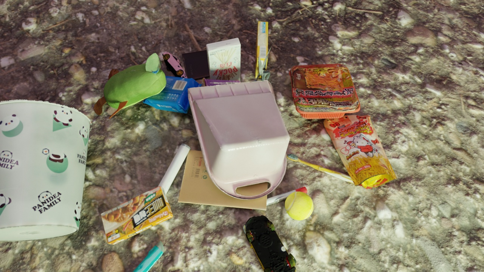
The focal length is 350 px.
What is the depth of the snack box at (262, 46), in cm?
99.8
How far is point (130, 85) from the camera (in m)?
0.862
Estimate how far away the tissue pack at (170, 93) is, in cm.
93.0
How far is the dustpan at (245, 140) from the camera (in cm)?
83.8
